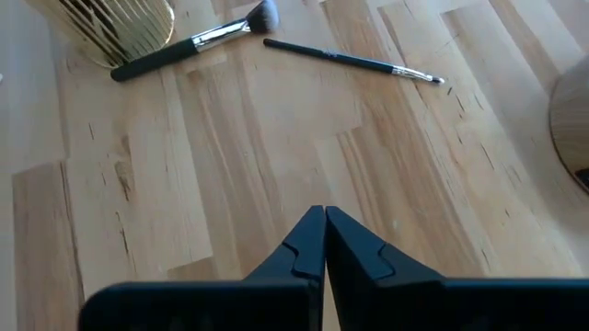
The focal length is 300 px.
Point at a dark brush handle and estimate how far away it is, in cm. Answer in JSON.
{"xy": [182, 50], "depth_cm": 23.4}
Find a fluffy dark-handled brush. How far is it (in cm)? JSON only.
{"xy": [260, 21], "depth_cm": 23.9}
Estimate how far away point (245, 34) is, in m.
0.25
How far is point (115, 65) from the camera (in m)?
0.24
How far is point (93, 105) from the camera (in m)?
0.23
